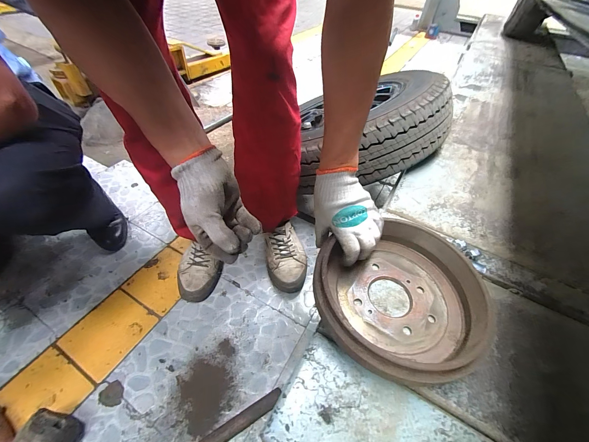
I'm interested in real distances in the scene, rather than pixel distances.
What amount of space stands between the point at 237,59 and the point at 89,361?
0.65 meters

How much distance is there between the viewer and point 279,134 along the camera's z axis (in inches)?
18.90

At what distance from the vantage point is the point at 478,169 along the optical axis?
0.69 metres

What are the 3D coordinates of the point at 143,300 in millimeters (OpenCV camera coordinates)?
(-364, 192, 614)

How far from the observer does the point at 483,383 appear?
35.0cm

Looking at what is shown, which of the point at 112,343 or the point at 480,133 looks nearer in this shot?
the point at 112,343

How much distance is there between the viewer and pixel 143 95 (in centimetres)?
31.6

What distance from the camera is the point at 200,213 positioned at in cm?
34.2

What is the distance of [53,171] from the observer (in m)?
0.41

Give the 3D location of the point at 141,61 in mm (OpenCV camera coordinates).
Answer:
(-190, -197, 316)

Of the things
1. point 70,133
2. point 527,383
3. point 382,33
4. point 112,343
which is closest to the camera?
point 382,33

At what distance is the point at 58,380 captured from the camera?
500 millimetres

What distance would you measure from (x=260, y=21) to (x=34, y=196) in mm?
421

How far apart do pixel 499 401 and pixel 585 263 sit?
37.2 cm

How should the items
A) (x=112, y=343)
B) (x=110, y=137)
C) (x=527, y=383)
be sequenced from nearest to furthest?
(x=527, y=383) → (x=112, y=343) → (x=110, y=137)

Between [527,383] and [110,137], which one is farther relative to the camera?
[110,137]

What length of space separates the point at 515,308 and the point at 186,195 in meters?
0.55

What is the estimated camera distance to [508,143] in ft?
2.61

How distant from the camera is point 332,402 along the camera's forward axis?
1.075 ft

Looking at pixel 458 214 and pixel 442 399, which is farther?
pixel 458 214

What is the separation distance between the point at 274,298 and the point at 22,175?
51.3cm

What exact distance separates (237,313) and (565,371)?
583mm

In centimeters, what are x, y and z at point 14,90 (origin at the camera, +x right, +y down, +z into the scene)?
(-39.4, -18.4, 35.9)
